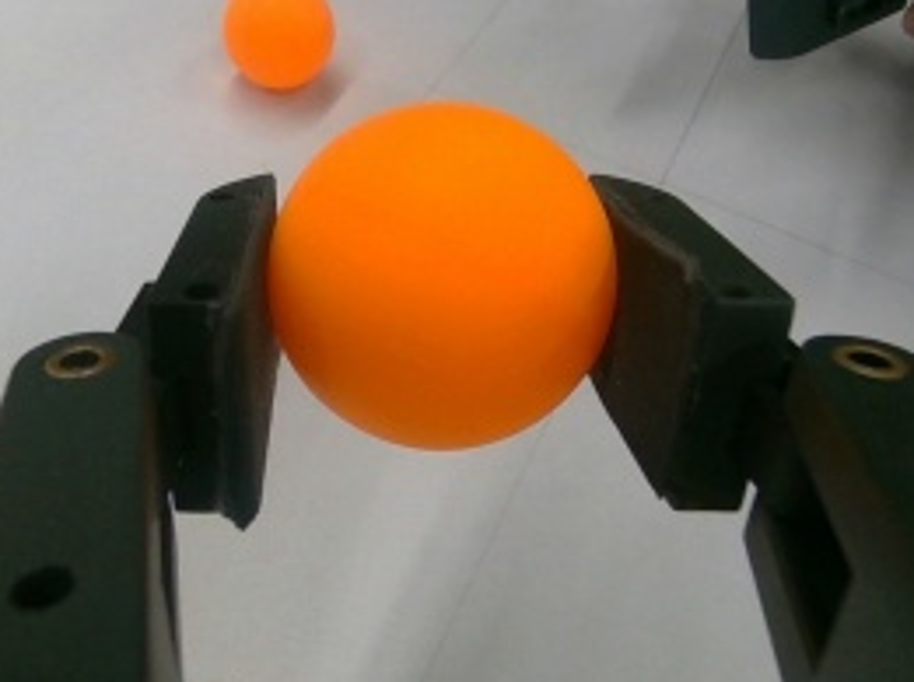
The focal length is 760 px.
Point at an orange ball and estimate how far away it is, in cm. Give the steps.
Location: (281, 22)
Edges: (225, 31), (330, 31)
Size in the image = 330 - 225 = 105 px
Real size ≈ 3.6 cm
Distance from the camera = focal length × real size / size in the image = 760 × 3.6 / 105 = 26.1 cm
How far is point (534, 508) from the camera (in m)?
0.197
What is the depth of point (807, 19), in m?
0.211
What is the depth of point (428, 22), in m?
0.321
